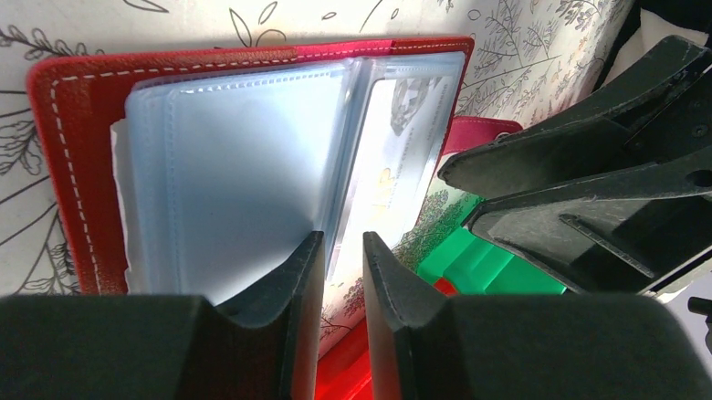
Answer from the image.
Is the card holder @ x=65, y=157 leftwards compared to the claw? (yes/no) Yes.
